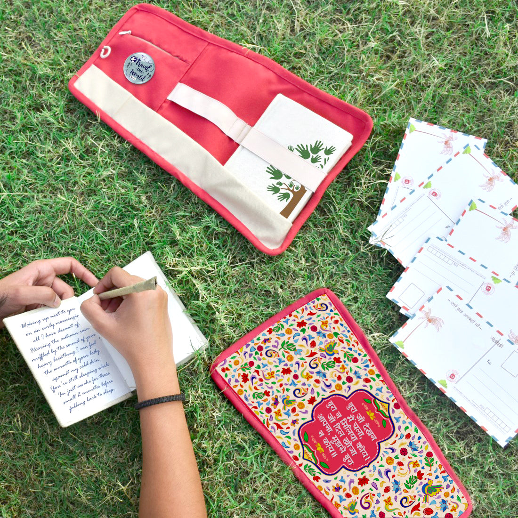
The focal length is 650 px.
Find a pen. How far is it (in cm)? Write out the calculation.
Position in the image: (130, 289)
Endpoints: (99, 297), (156, 282)
Span in the image = √((156 - 99)² + (297 - 282)²) = 59 px
Real span ≈ 6.8 cm
Depth = focal length × real span / span in the image = 650 × 6.8 / 59 = 74.9 cm
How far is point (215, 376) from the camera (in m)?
0.888
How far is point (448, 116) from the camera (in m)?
0.931
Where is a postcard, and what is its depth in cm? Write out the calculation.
Position in the image: (439, 274)
Endpoints: (387, 293), (490, 267)
Span in the image = √((490 - 387)² + (293 - 267)²) = 106 px
Real span ≈ 14.5 cm
Depth = focal length × real span / span in the image = 650 × 14.5 / 106 = 88.9 cm
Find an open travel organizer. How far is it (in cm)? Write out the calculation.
Position in the image: (222, 122)
Endpoints: (100, 47), (327, 184)
Span in the image = √((327 - 100)² + (184 - 47)²) = 265 px
Real span ≈ 36.7 cm
Depth = focal length × real span / span in the image = 650 × 36.7 / 265 = 90.0 cm
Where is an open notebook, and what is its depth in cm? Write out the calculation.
Position in the image: (87, 354)
Endpoints: (31, 371), (187, 315)
Span in the image = √((187 - 31)² + (371 - 315)²) = 166 px
Real span ≈ 21.2 cm
Depth = focal length × real span / span in the image = 650 × 21.2 / 166 = 83.0 cm
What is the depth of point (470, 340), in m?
0.877
